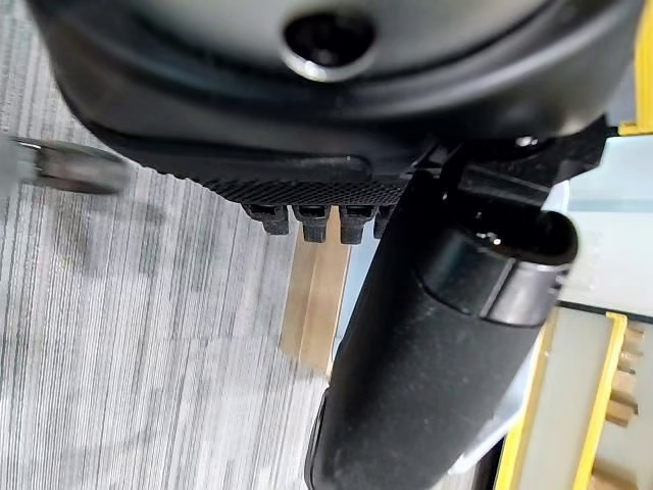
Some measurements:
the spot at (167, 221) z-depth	0.556 meters
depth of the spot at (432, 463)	0.077 meters
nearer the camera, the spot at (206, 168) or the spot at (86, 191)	the spot at (206, 168)
